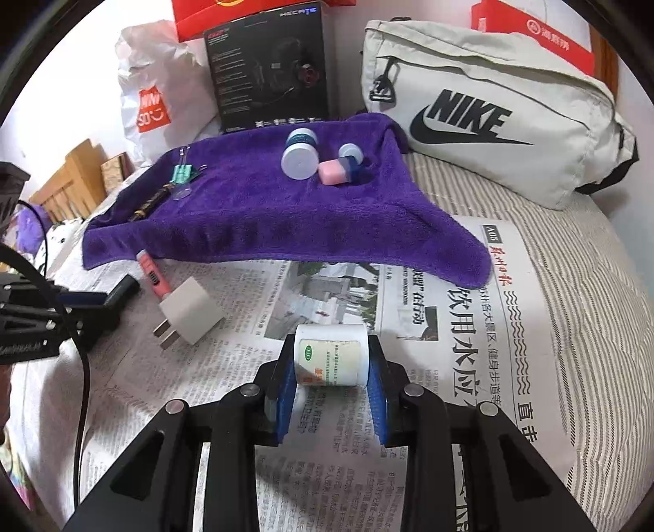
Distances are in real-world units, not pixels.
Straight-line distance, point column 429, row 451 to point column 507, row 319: 11.1 cm.
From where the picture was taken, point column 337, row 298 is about 15.0 cm away.
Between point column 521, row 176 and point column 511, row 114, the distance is 7.1 cm.
